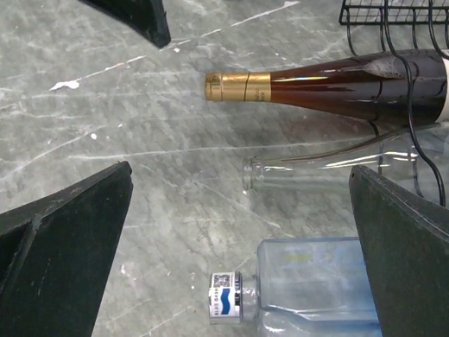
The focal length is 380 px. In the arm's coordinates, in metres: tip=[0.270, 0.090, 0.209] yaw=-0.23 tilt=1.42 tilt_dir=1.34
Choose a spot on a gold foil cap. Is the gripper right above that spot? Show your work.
Gold foil cap: pixel (229, 86)
Spot straight below the gripper: (247, 274)
Error right in the image ≈ -0.018 m
Error up in the image ≈ 0.156 m
Image right, in the arm's axes = (cos(yaw), sin(yaw)) = (cos(-0.23), sin(-0.23)) = (0.974, -0.228)
Image up, in the arm's axes = (-sin(yaw), cos(yaw)) = (0.228, 0.974)
Move = error right × image right + error up × image up = -0.018 × (0.974, -0.228) + 0.156 × (0.228, 0.974) = (0.018, 0.156) m
Goal = tip + move = (0.270, 0.090) + (0.018, 0.156) = (0.288, 0.246) m
Length of the move = √(0.018² + 0.156²) = 0.157 m
Lined up (within 0.02 m)? 0.157 ≥ 0.02, so no
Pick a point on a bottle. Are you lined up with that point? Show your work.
Bottle: pixel (354, 86)
Spot straight below the gripper: (247, 274)
Error right in the image ≈ 0.097 m
Error up in the image ≈ 0.150 m
Image right, in the arm's axes = (cos(yaw), sin(yaw)) = (cos(-0.23), sin(-0.23)) = (0.974, -0.228)
Image up, in the arm's axes = (-sin(yaw), cos(yaw)) = (0.228, 0.974)
Move = error right × image right + error up × image up = 0.097 × (0.974, -0.228) + 0.150 × (0.228, 0.974) = (0.129, 0.124) m
Goal = tip + move = (0.270, 0.090) + (0.129, 0.124) = (0.399, 0.214) m
Length of the move = √(0.129² + 0.124²) = 0.179 m
Lined up (within 0.02 m)? 0.179 ≥ 0.02, so no
